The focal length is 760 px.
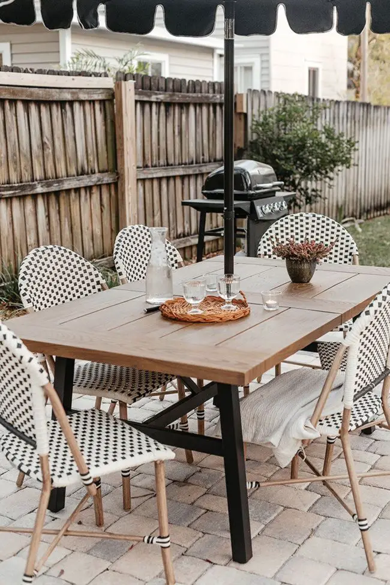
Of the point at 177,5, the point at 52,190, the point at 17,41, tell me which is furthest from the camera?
the point at 17,41

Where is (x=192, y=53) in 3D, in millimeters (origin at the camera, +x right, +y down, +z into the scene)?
(-44, -3873, 12242)

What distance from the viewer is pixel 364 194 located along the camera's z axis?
12.0 m

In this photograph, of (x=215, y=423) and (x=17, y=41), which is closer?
(x=215, y=423)

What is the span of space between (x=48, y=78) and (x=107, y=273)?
167 centimetres

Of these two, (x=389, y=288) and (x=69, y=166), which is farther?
(x=69, y=166)

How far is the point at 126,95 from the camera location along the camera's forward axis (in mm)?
6699

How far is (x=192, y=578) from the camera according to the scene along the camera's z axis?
8.21 feet

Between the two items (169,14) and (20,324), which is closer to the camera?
(20,324)

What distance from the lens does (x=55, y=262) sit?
3.59m

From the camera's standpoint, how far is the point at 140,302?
10.5 feet

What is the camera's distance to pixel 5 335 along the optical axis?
6.94 ft

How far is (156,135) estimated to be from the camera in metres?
7.30

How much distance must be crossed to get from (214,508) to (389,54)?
17.8 meters

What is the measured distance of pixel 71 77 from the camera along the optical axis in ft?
20.4

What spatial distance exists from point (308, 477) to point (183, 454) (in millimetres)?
727

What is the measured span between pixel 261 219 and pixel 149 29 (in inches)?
99.7

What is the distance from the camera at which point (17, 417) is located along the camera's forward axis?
7.72 ft

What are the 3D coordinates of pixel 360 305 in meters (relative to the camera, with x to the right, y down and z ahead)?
(0.68, 0.05, 3.09)

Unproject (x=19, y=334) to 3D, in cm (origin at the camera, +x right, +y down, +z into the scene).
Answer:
(-63, 15, 271)

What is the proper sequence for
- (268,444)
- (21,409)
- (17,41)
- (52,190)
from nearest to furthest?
1. (21,409)
2. (268,444)
3. (52,190)
4. (17,41)

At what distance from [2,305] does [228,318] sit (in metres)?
3.33

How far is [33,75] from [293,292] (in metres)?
3.48
